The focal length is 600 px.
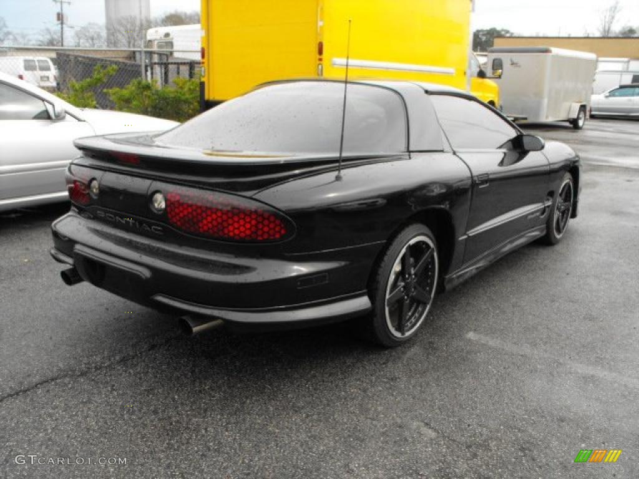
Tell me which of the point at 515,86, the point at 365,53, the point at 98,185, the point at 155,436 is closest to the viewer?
the point at 155,436

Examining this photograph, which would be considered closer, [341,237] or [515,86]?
[341,237]

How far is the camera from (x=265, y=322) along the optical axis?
2578 millimetres

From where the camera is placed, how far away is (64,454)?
2.31m

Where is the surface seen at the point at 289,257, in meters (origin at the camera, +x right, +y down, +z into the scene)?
(-0.13, 0.08, 2.59)

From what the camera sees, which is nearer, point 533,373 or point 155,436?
point 155,436

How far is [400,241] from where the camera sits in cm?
305

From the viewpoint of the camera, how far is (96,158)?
3.16 meters

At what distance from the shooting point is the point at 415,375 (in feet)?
9.89

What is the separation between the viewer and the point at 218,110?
3820mm

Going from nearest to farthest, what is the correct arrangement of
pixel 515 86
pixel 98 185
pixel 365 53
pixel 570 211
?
1. pixel 98 185
2. pixel 570 211
3. pixel 365 53
4. pixel 515 86

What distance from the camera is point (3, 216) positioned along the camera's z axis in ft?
19.9

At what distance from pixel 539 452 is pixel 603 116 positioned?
27.1 m

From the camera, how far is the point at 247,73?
873 cm

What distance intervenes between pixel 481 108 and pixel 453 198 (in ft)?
3.88

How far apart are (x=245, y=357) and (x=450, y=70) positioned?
8645 mm

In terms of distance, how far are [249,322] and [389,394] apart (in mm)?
787

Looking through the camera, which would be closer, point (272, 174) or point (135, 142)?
point (272, 174)

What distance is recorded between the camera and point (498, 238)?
13.6 feet

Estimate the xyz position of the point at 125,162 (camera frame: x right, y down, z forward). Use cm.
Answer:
(-95, -38, 293)

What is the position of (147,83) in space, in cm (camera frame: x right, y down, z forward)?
(-315, -286, 1093)

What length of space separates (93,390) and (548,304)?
2914 millimetres

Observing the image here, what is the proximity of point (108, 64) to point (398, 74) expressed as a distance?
24.6 ft
